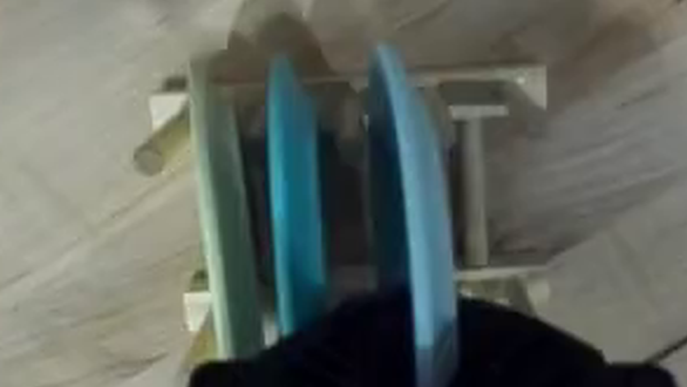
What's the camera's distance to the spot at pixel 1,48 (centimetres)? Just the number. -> 29.1
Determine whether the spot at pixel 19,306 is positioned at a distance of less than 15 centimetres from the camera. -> No
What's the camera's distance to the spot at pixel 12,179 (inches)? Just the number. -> 11.9
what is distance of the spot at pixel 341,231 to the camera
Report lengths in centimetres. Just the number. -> 29.2
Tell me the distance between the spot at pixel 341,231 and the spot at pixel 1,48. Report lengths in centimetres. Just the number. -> 12.4
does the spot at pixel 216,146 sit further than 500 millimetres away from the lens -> No
